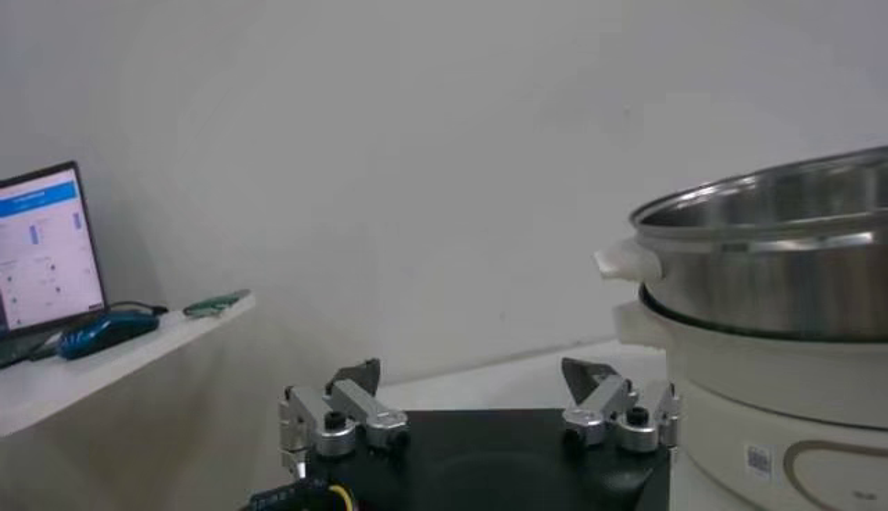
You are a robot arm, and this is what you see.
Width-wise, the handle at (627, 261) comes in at 0.052 m.
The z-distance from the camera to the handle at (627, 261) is 0.370 m.
